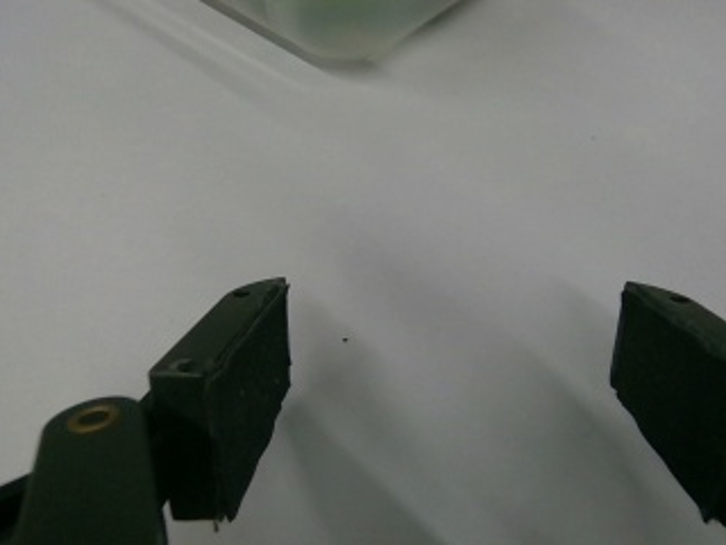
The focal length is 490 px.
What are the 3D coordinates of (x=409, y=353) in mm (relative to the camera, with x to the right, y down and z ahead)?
(11, 19, 116)

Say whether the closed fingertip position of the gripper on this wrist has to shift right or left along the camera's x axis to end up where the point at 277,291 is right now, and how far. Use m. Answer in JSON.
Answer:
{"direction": "left", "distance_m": 0.033}

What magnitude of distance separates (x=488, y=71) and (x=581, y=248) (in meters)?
0.080

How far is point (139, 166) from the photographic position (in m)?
0.150

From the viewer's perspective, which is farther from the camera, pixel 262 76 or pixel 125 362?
pixel 262 76

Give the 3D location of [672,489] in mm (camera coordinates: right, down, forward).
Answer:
(65, 46, 98)

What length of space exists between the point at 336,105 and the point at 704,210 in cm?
11.9

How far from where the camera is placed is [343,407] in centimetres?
11.0

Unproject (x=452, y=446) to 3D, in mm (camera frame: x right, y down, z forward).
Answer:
(19, 37, 105)

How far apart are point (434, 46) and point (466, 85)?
25mm

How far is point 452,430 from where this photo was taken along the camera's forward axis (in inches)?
4.19

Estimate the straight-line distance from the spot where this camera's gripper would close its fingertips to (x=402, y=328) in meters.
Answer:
0.014

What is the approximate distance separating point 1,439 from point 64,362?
0.018 metres

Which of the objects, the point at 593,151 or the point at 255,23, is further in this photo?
the point at 255,23

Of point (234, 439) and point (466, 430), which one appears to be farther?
point (466, 430)

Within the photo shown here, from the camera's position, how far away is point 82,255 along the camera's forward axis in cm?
13.3

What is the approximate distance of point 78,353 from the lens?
0.388 feet

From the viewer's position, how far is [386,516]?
0.098 metres

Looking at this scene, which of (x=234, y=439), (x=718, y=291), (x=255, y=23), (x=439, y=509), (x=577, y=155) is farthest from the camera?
(x=255, y=23)

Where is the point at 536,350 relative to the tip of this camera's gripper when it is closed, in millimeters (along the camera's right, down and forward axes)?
(24, 12, 5)

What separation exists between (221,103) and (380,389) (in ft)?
0.358

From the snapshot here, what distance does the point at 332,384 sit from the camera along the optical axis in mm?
113

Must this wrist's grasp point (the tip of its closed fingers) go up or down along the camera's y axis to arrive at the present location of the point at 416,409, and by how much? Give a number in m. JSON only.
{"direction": "down", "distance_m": 0.024}

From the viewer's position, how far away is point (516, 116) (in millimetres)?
162

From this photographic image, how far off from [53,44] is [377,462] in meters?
0.181

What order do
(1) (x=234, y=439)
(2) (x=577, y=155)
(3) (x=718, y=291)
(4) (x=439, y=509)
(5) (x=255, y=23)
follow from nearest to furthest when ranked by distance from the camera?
1. (1) (x=234, y=439)
2. (4) (x=439, y=509)
3. (3) (x=718, y=291)
4. (2) (x=577, y=155)
5. (5) (x=255, y=23)

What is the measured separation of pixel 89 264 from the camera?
0.132 meters
